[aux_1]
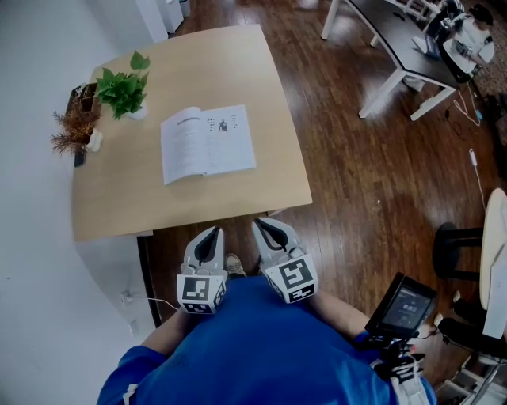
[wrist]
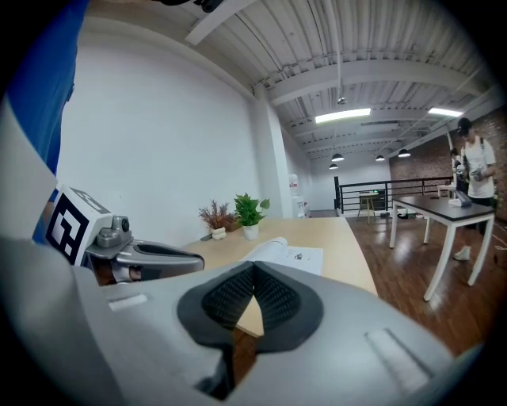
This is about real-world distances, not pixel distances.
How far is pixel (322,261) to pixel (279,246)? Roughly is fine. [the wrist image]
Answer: 7 inches.
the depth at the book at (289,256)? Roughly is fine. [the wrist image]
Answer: 18 inches.
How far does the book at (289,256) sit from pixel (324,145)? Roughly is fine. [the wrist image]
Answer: 217 inches.
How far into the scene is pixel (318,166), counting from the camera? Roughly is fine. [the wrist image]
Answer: 207 inches.
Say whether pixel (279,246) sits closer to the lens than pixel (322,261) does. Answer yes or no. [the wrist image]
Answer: No.
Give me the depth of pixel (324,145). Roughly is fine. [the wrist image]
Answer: 173 inches.
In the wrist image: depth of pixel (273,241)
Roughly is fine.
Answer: 22 inches.
